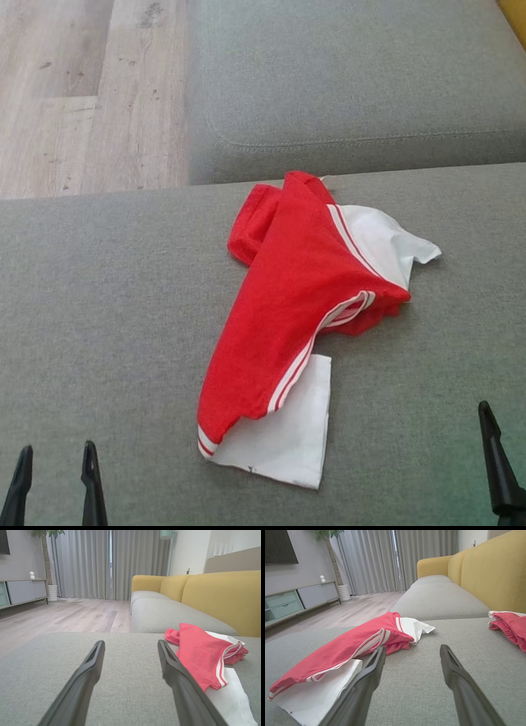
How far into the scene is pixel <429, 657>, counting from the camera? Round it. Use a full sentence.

The photo places pixel <429, 657> at a depth of 27 cm.

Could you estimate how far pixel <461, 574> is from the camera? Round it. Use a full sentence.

Looking through the camera, pixel <461, 574> is about 143 cm away.

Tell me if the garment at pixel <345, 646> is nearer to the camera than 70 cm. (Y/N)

Y

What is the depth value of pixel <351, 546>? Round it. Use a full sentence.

Pixel <351, 546> appears at a camera distance of 362 cm.

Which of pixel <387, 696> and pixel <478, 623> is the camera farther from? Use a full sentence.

For pixel <387, 696> versus pixel <478, 623>, the deeper object is pixel <478, 623>.

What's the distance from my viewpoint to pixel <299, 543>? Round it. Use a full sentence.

The camera depth at pixel <299, 543> is 266 cm.

